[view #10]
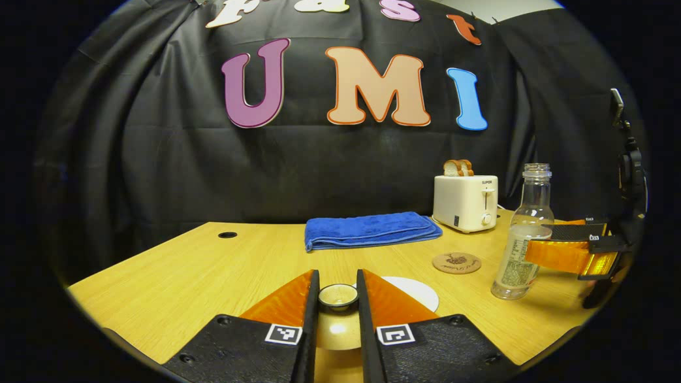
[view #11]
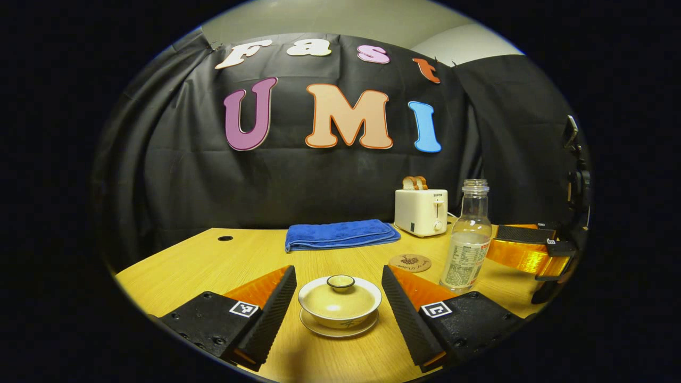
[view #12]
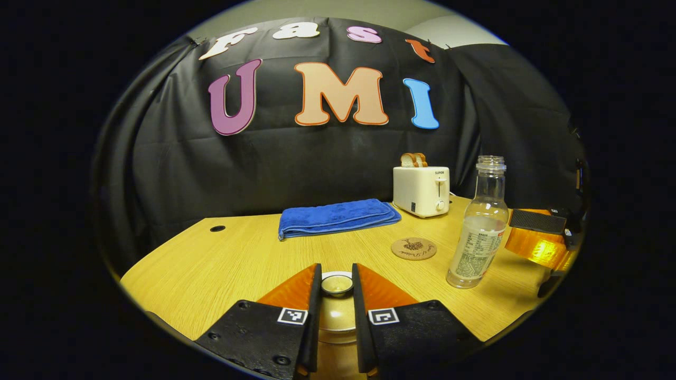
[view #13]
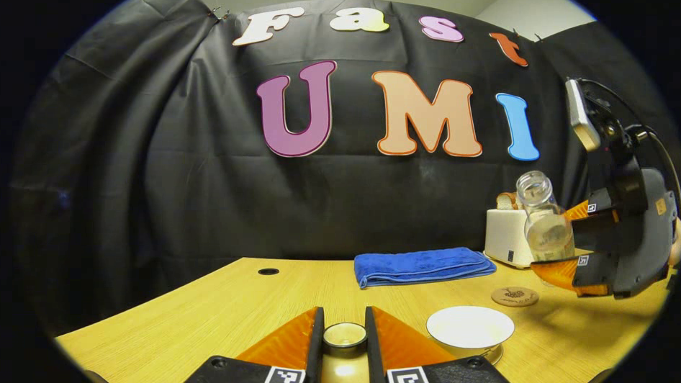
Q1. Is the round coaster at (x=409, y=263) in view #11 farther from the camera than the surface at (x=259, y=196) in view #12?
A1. no

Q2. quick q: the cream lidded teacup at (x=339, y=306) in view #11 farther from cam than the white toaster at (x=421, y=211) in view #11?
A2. no

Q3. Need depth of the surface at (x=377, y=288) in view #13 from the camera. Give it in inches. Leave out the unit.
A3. 16.9

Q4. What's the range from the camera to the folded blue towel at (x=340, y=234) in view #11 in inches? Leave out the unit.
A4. 20.4

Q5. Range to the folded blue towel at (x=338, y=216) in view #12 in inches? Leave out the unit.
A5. 19.8

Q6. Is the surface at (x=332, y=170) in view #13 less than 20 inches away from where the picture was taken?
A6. no

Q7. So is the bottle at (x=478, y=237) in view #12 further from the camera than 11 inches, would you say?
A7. no

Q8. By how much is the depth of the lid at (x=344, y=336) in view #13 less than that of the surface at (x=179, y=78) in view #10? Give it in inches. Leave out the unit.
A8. 14.3

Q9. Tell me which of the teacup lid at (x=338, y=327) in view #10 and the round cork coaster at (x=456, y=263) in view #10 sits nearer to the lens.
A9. teacup lid

